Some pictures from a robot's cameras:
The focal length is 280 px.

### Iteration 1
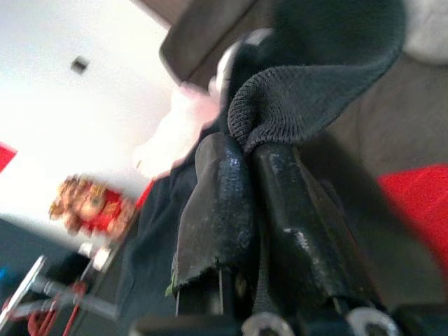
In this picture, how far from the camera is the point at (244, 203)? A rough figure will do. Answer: About 61 mm
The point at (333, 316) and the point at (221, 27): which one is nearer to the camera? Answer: The point at (333, 316)
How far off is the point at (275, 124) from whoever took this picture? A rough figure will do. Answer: About 77 mm

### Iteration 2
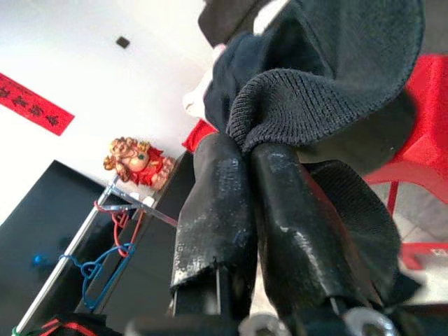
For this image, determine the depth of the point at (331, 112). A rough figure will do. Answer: About 81 mm
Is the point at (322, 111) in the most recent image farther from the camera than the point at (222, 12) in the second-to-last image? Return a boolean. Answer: False

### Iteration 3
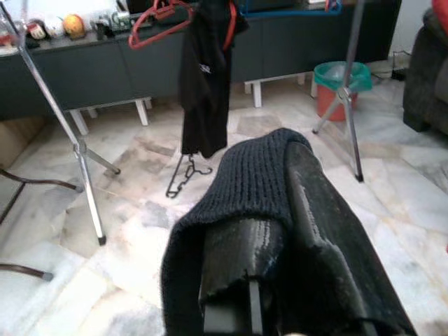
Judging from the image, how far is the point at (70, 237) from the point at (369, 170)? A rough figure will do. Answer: About 1250 mm
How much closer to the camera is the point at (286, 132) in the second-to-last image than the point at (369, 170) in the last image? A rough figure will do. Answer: 1136 mm
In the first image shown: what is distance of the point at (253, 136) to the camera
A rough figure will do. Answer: About 76 mm
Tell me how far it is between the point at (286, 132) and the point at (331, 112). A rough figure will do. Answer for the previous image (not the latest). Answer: About 15 mm
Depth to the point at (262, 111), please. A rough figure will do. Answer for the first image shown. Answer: About 81 mm
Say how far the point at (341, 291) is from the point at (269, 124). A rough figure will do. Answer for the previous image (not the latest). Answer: About 47 mm
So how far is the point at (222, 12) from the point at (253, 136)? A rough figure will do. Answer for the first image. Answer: About 899 mm
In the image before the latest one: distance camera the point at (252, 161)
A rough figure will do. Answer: About 75 mm
